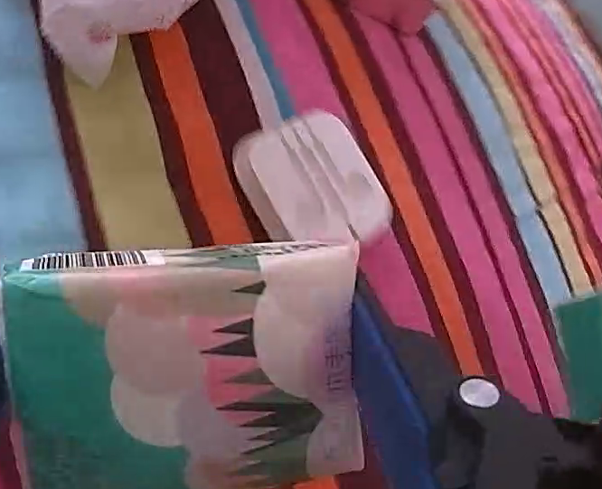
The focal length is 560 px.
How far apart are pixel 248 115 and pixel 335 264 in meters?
0.13

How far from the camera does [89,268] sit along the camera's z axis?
0.305 feet

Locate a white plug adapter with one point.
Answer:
[312, 175]

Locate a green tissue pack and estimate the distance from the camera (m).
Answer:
[185, 383], 0.099 m

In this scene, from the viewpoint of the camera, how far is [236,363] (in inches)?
4.05

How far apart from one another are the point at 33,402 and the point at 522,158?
33.1 cm

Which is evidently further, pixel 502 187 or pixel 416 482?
pixel 502 187

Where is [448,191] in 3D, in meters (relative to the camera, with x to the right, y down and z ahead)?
(0.078, -0.025, 0.282)

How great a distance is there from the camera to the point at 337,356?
11.3cm

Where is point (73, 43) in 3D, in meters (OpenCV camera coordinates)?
(-0.079, -0.070, 0.173)

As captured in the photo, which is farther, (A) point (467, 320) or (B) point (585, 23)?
(B) point (585, 23)

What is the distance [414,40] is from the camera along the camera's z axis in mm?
321

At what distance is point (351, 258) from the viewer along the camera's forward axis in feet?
0.37

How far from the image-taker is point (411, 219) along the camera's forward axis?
25.8cm

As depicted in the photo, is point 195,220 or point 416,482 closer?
point 416,482

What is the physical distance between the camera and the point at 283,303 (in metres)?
0.11

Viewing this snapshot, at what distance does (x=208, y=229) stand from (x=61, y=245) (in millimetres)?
53

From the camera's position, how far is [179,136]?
203 millimetres

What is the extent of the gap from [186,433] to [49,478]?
28 millimetres
